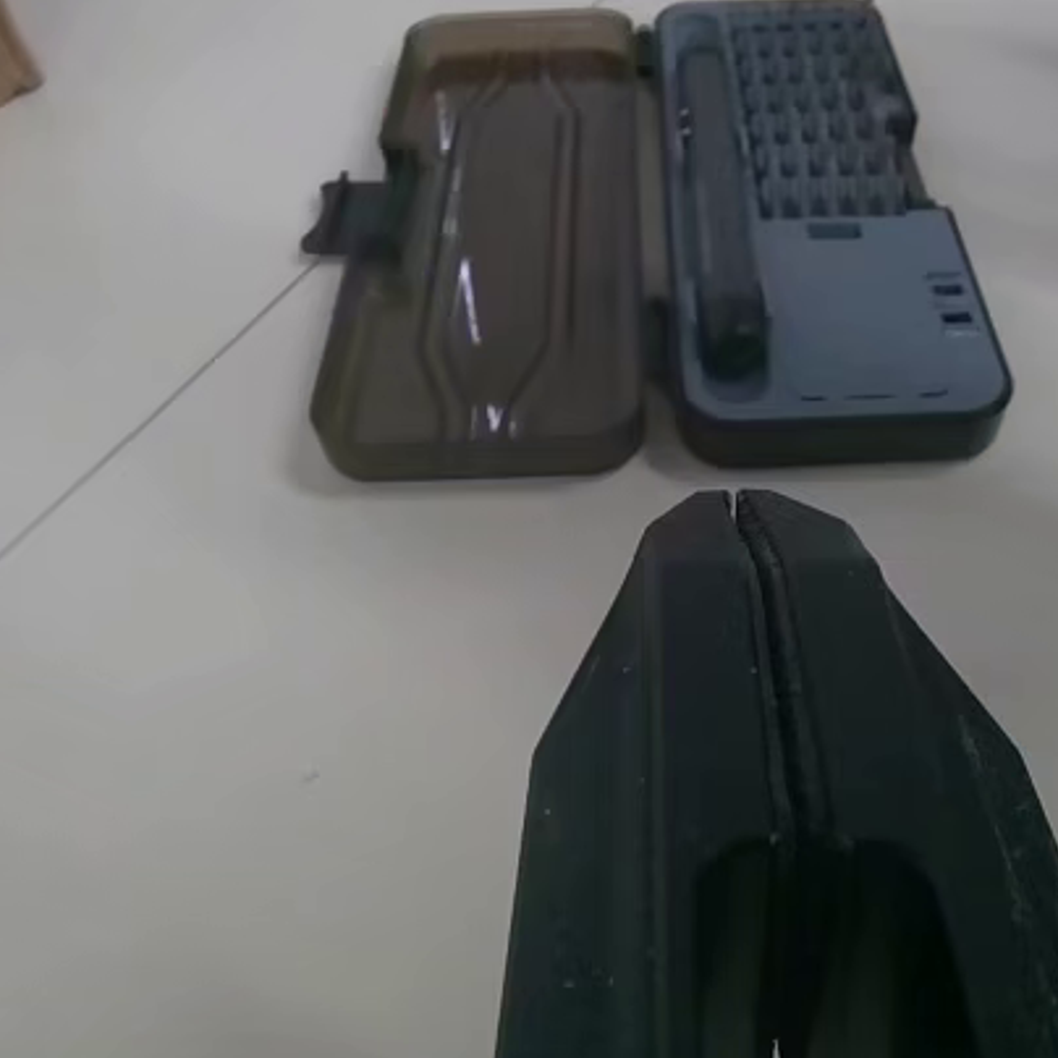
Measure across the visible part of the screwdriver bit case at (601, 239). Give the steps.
Real span: about 18.1 cm
Edge pixels: (310, 251), (954, 225)
Span in the image = sqrt((954 - 310)^2 + (251 - 225)^2) = 645 px
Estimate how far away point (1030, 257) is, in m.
0.291
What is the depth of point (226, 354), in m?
0.282
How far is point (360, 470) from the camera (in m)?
0.248
